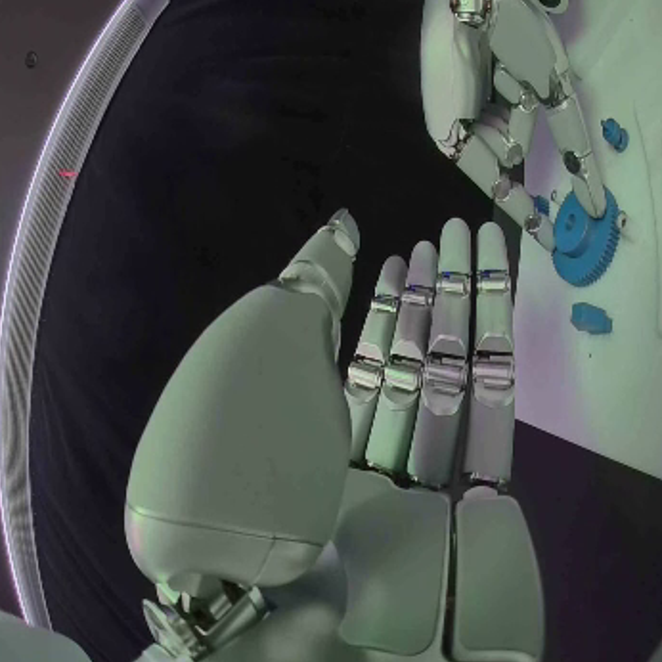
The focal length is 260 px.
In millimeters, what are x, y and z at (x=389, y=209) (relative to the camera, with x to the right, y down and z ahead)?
(146, -238, 608)

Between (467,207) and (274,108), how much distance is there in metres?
0.611

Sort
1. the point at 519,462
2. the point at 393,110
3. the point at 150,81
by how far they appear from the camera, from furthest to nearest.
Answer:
the point at 150,81 → the point at 393,110 → the point at 519,462

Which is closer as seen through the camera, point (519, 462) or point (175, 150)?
point (519, 462)

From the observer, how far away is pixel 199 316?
669 millimetres

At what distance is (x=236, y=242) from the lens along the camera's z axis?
66.6 centimetres

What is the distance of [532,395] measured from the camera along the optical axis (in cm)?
17.8

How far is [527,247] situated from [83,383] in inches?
50.79

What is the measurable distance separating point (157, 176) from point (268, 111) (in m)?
0.444

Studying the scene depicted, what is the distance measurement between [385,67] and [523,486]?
34.69 inches

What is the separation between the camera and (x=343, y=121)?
64.1 cm

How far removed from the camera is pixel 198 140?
2.357 ft

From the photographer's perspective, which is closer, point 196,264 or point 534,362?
point 534,362

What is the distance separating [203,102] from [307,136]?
0.462m

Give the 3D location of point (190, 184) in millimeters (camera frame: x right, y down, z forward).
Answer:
(-447, -375, 706)

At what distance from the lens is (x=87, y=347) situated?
2.414ft

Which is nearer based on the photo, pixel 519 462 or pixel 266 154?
pixel 519 462

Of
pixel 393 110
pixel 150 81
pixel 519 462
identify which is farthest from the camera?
pixel 150 81

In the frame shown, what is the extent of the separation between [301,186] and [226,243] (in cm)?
24.2

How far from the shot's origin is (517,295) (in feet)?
0.740

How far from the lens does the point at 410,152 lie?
0.606 m

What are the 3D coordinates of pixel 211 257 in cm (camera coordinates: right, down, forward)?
(-33.6, -16.5, 67.5)

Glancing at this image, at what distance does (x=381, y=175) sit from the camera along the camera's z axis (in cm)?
61.6
